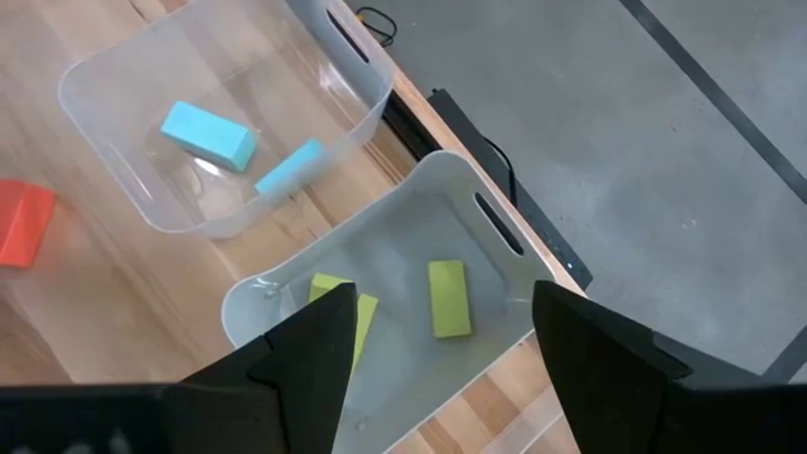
Swiping the red-orange block @ (27,199) toward the gripper: right or left, from the camera's view?
Right.

To check whether a tray fits between them, you run a ruler from the light blue block @ (211,136) toward the red-orange block @ (27,199). Which way in the picture does it point, left or right?
Left.

Between saying the light blue block @ (211,136) is on the photo's right and saying it is on the photo's left, which is the mistake, the first or the second?
The first.

